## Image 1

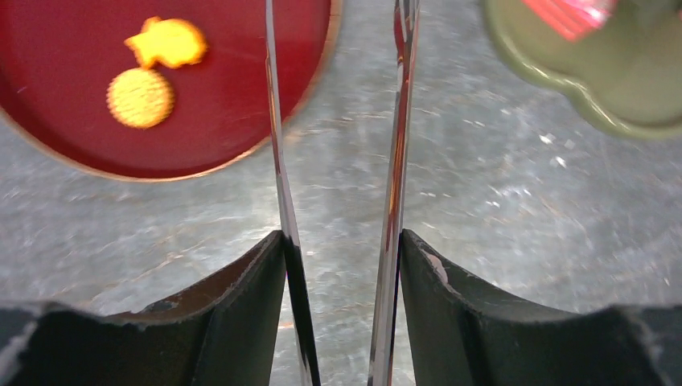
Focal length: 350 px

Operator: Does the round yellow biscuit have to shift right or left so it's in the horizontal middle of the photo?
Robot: Right.
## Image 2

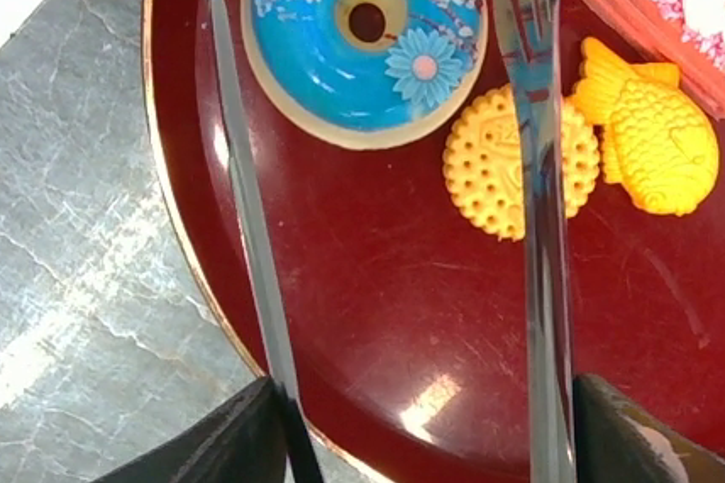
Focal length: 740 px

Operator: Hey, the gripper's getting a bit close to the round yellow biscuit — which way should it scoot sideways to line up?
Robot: Right.
